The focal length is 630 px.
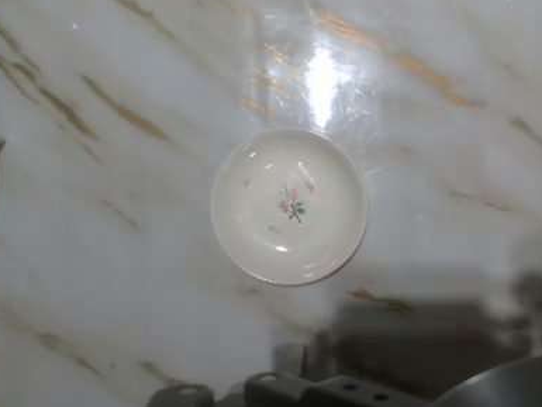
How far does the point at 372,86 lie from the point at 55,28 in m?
0.21

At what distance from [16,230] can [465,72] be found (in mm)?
319

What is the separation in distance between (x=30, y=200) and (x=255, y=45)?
183 millimetres

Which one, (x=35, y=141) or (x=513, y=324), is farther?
(x=35, y=141)

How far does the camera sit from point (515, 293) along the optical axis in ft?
1.36

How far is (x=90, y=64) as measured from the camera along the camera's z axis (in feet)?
1.44

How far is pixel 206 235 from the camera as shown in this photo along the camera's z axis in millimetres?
435

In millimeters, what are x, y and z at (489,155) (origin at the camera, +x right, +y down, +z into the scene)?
(146, -32, 415)

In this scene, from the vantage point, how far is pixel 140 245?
1.442 ft

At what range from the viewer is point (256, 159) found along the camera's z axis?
0.43 m

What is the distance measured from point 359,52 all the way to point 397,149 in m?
0.07

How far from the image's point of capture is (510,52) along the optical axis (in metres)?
0.41

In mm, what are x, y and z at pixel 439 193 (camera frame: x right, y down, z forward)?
(113, -7, 419)

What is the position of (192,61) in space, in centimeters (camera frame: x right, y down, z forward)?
(-5.2, -9.5, 43.2)

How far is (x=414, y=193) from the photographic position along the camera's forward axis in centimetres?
42.1

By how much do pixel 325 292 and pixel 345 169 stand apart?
0.275 feet

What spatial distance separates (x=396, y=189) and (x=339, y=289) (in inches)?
3.05

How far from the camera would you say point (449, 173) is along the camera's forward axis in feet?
1.37

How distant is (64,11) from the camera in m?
0.44
